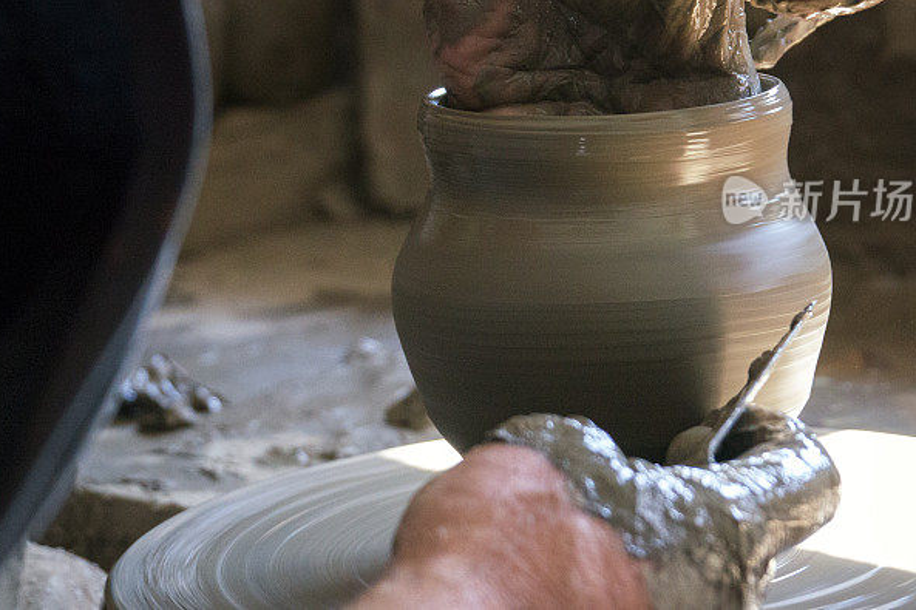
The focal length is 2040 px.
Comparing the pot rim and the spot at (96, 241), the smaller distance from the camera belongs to the spot at (96, 241).
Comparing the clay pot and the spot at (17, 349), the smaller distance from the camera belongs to the spot at (17, 349).
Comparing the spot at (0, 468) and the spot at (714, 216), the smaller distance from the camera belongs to the spot at (0, 468).
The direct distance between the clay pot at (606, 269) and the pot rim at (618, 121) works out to 4.8 cm.
